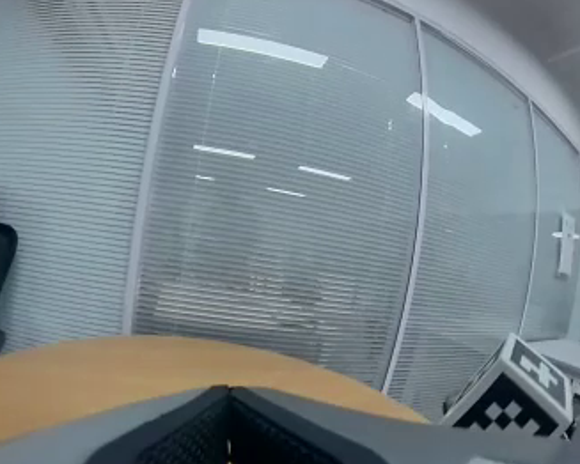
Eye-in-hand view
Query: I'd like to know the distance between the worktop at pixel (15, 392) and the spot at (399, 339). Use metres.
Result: 1.340
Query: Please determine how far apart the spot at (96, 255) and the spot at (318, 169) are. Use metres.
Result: 0.883
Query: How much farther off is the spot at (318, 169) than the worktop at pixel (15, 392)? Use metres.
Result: 0.784
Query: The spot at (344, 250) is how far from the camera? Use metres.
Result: 1.075
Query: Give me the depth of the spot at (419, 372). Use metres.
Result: 1.208
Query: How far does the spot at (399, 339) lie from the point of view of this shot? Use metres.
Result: 1.156
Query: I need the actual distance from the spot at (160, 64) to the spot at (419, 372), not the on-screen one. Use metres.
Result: 1.772
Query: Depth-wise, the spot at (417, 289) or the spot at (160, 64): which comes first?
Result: spot at (160, 64)
